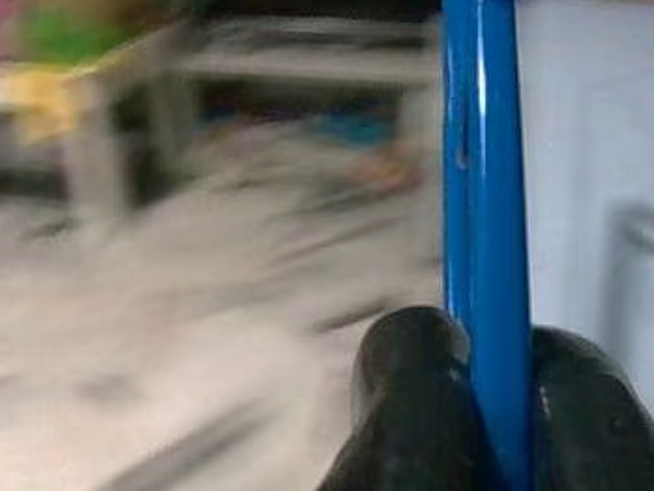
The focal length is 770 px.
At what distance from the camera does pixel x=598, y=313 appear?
27.5 centimeters.

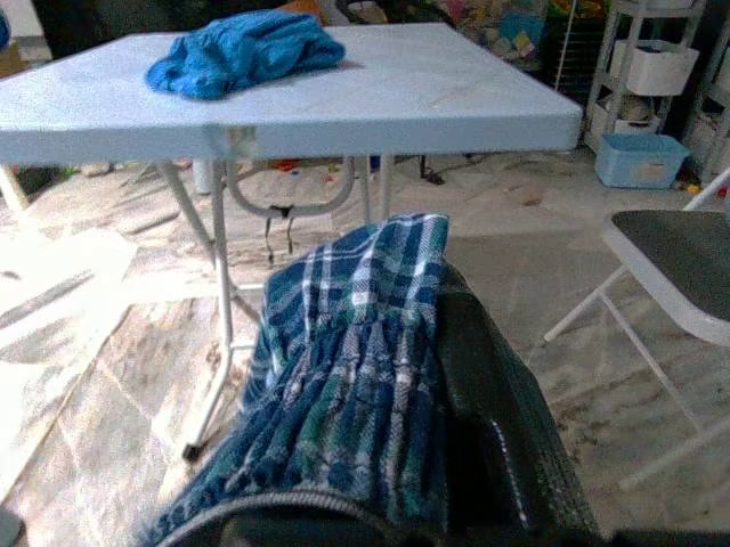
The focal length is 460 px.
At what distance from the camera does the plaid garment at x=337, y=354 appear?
7.2 centimeters.

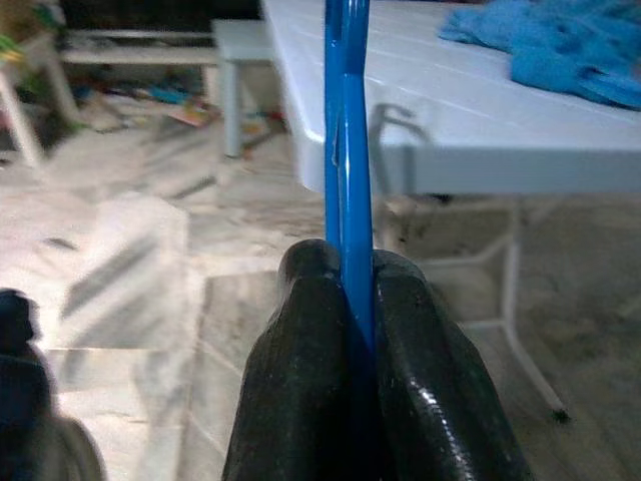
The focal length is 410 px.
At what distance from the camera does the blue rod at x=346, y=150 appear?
9.2 centimeters.

